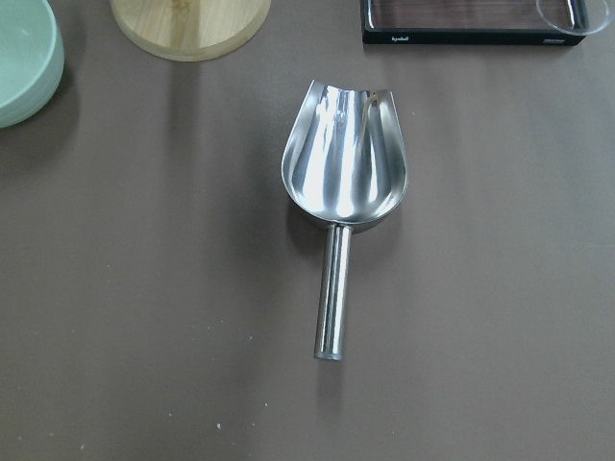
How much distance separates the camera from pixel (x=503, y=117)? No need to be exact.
40 cm
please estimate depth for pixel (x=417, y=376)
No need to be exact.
33 cm
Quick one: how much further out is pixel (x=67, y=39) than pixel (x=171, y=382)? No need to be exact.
8 cm
